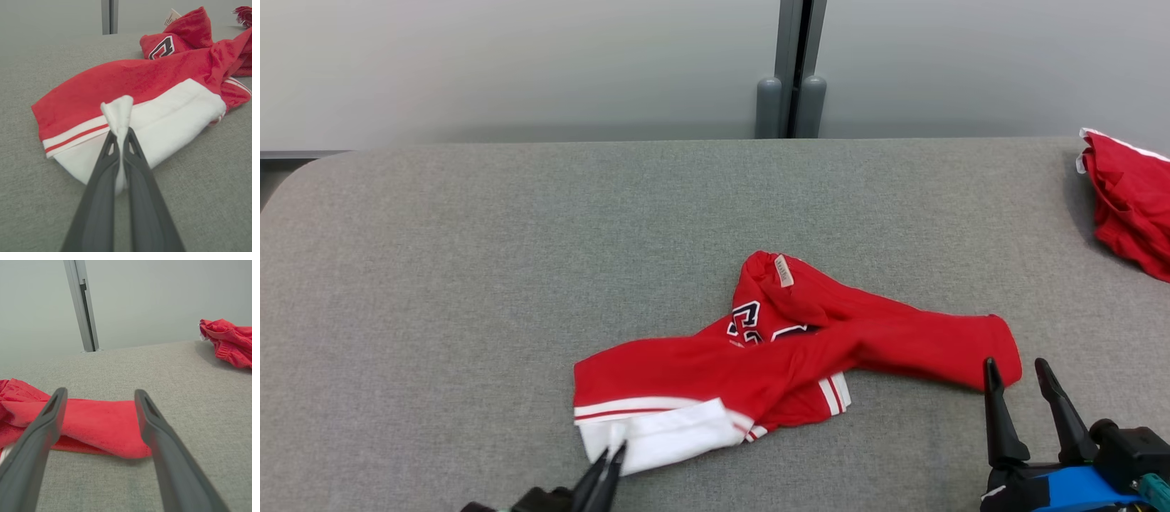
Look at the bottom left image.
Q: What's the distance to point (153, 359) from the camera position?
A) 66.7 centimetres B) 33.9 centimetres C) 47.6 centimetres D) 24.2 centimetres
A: B) 33.9 centimetres
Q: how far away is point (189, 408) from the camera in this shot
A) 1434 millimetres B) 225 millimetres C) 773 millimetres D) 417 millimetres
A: B) 225 millimetres
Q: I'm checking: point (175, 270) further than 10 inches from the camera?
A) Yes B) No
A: A) Yes
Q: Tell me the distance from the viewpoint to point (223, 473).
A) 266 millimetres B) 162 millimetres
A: B) 162 millimetres
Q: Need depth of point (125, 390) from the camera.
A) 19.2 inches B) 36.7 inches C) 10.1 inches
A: C) 10.1 inches
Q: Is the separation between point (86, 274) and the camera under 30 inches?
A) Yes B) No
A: A) Yes
